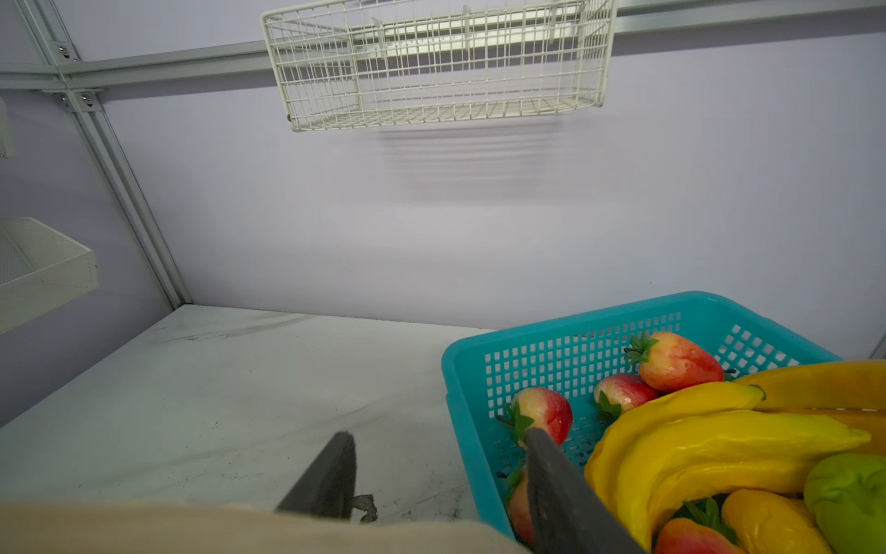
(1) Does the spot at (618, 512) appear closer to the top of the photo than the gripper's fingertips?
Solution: No.
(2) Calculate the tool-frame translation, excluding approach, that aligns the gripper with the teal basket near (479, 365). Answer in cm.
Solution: Right 4.8 centimetres, down 15.2 centimetres.
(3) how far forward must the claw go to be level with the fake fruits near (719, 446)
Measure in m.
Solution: Roughly 0.095 metres.
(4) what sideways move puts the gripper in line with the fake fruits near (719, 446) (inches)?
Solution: Right 8.8 inches.
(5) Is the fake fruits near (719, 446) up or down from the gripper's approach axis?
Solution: Down.
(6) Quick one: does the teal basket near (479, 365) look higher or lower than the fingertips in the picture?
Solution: Higher.
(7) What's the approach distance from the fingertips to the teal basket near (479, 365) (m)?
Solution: Roughly 0.194 metres.
